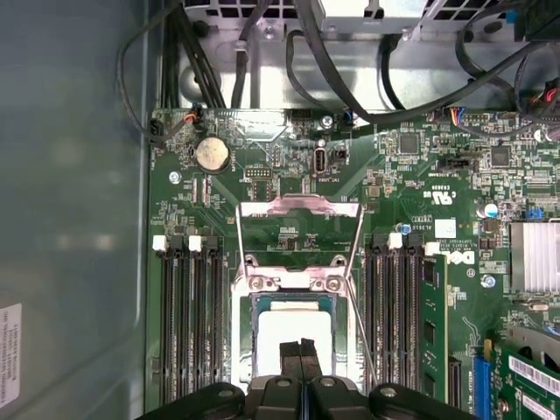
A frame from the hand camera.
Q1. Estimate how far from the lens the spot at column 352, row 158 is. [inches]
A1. Maybe 8.5 in.

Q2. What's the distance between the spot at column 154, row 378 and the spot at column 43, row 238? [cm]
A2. I'd say 12.7 cm.

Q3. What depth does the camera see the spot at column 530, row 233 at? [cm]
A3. I'd say 20.5 cm.

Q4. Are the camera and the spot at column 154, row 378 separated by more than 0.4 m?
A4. no

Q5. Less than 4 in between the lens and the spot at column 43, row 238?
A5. no

